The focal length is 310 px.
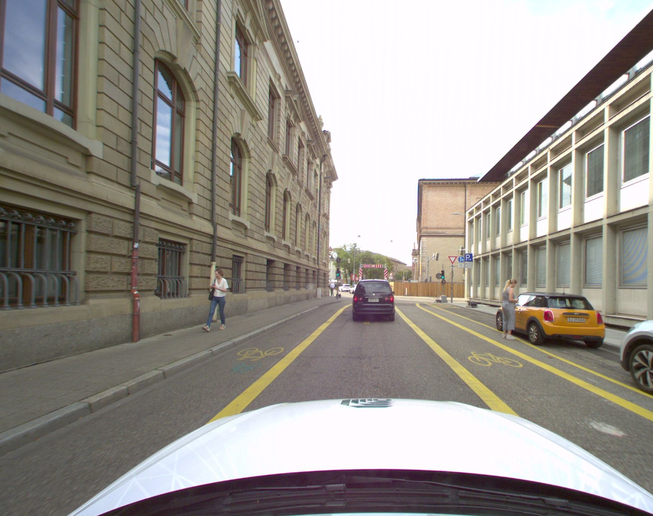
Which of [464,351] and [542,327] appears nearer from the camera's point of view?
[464,351]

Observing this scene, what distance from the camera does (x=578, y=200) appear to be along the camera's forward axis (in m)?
12.7

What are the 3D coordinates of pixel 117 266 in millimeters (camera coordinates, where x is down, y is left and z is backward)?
(227, 4461, -7277)

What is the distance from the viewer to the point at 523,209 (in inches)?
717

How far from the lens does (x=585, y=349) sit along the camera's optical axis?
698 centimetres

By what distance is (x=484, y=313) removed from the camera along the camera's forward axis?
16.8 metres

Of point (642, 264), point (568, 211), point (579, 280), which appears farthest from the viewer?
point (568, 211)

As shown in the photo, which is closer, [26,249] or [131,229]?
[26,249]

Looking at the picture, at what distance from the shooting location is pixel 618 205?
1061cm

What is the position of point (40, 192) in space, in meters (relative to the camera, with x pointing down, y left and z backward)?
(-1.05, 4.68, -5.84)

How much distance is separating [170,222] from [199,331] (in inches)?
120

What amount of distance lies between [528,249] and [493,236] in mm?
5940

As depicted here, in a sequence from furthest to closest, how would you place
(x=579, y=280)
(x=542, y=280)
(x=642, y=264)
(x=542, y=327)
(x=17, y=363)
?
(x=542, y=280) > (x=579, y=280) > (x=642, y=264) > (x=542, y=327) > (x=17, y=363)

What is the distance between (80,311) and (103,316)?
52cm

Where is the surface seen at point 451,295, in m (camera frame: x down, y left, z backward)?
(5.22, -17.67, -41.37)

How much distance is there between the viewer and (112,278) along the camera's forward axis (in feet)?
23.5

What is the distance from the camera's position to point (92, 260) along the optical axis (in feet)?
22.0

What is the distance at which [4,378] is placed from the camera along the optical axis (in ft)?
15.8

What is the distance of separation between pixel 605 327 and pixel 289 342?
26.9 feet

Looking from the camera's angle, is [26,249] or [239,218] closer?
[26,249]

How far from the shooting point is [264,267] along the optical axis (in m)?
16.5

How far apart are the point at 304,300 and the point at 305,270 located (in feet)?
8.35

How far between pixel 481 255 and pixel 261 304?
1832cm
